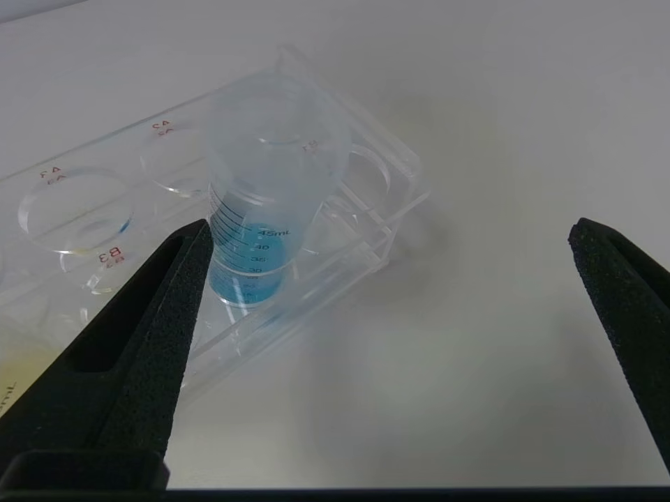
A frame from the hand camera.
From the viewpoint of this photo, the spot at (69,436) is 63 millimeters away.
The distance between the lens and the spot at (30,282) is 201 millimeters.
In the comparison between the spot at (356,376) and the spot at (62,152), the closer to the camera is the spot at (356,376).
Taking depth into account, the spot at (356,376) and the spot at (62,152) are 188 millimeters apart.
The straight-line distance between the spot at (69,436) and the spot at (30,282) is 168 millimeters.
